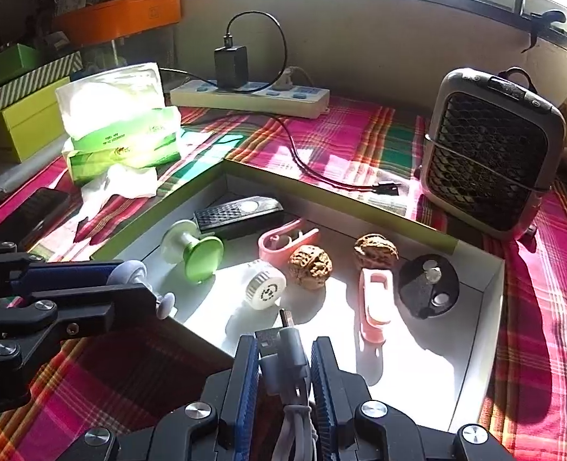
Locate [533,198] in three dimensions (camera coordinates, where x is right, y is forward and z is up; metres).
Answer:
(0.197, 0.208, 0.030)

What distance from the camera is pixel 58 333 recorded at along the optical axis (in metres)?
0.089

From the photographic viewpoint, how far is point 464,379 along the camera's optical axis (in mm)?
163

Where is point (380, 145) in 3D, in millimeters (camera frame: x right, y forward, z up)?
(119, 391, 107)

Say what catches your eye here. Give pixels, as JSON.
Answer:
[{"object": "bundled grey USB cable", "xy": [292, 387]}]

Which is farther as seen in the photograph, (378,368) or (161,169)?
(161,169)

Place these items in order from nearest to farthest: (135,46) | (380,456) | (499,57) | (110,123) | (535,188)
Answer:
(380,456)
(535,188)
(110,123)
(499,57)
(135,46)

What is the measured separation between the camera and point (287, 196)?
0.268 m

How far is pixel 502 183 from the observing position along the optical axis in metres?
0.224

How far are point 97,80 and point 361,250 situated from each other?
0.322m

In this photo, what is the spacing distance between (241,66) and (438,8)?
1.112ft

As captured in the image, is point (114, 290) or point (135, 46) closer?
point (114, 290)

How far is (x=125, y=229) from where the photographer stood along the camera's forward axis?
21.2 centimetres

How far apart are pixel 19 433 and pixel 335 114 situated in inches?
19.99

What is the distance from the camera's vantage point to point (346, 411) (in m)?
0.073

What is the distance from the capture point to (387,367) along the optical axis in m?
0.172

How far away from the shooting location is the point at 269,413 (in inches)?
6.10

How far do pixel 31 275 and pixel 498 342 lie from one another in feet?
0.879
